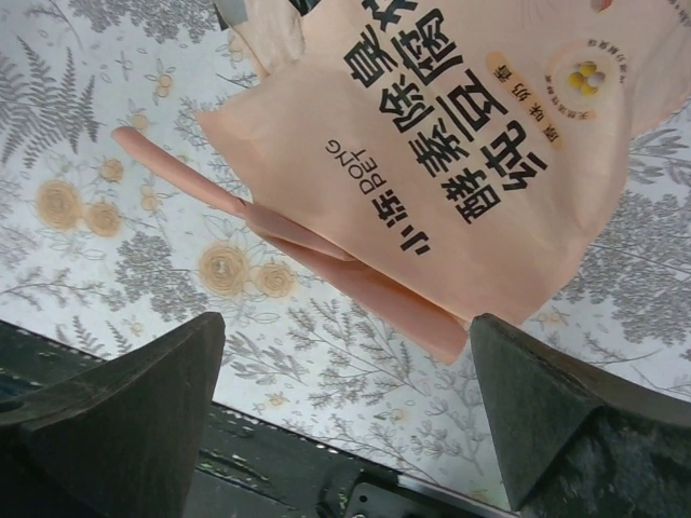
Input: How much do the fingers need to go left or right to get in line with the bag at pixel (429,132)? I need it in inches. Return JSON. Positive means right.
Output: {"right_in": 1.5}
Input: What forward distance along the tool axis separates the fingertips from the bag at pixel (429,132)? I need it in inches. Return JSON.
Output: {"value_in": 4.3}
